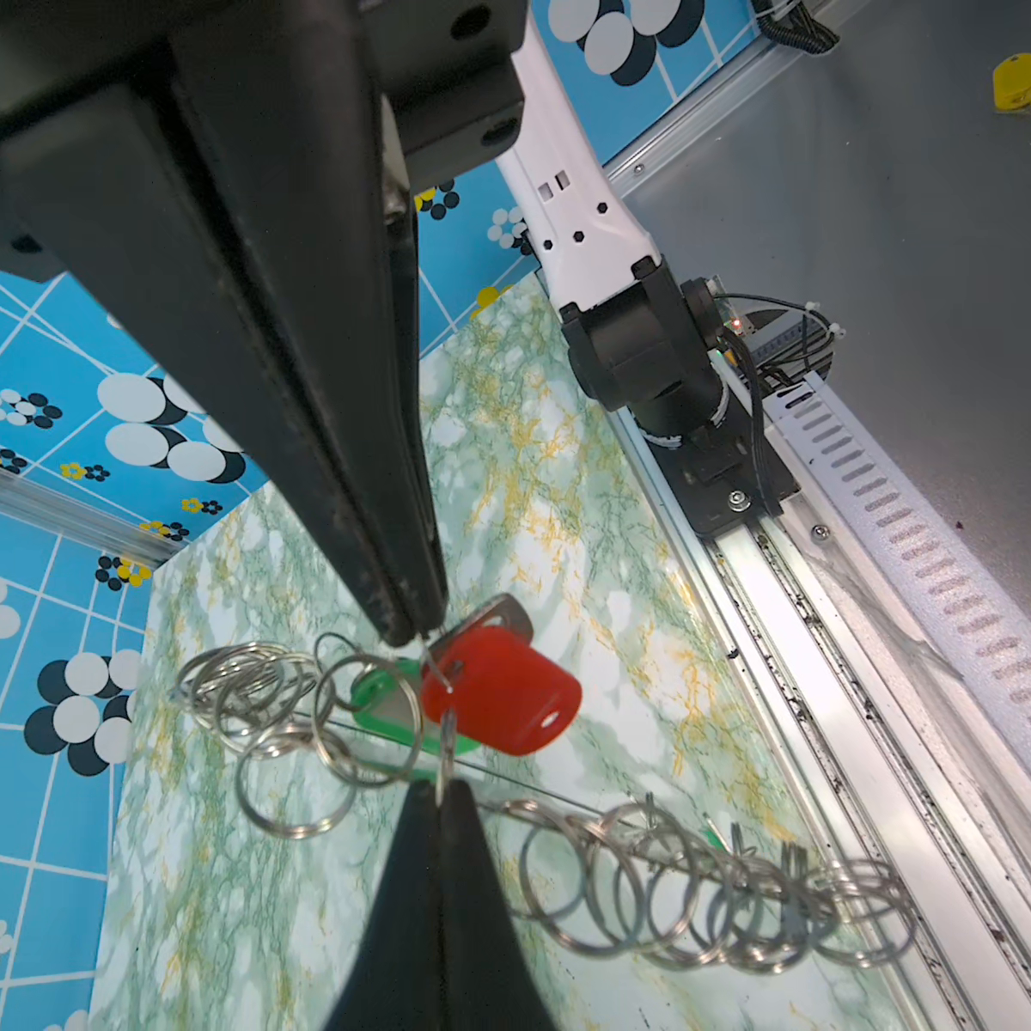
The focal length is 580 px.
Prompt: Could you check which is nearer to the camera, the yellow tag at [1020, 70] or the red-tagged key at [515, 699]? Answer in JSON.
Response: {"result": "red-tagged key"}

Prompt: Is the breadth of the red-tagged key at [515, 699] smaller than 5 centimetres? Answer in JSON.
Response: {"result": true}

